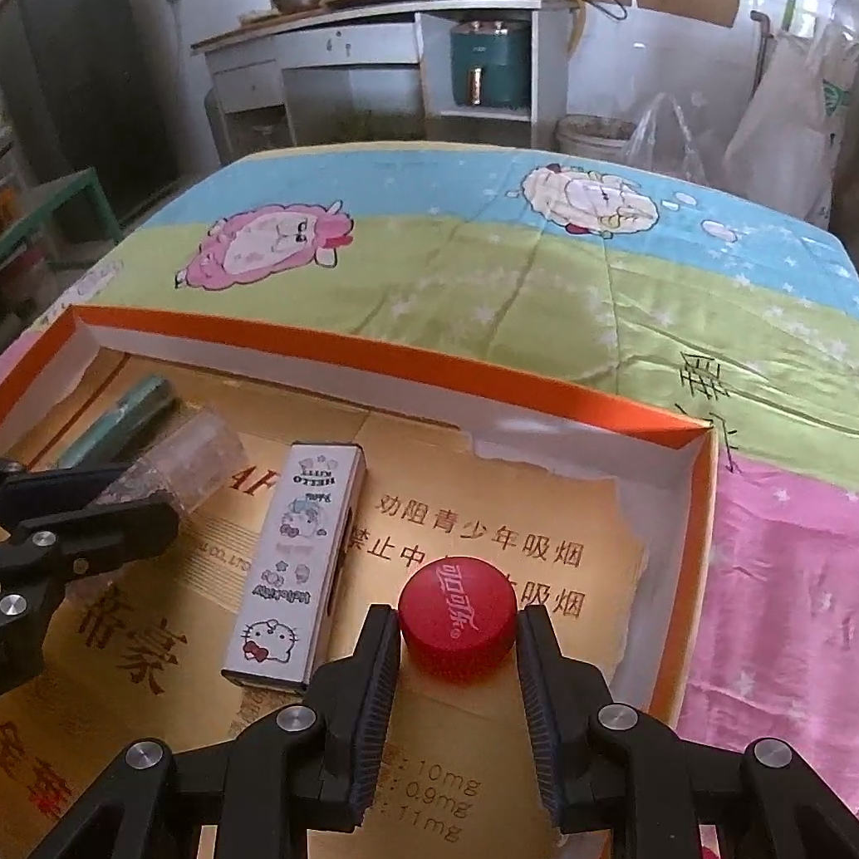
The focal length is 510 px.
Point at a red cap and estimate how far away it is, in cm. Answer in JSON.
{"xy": [459, 606], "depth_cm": 11.9}
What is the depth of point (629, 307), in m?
0.214
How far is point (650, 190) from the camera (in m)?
0.288
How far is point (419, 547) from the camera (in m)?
0.149
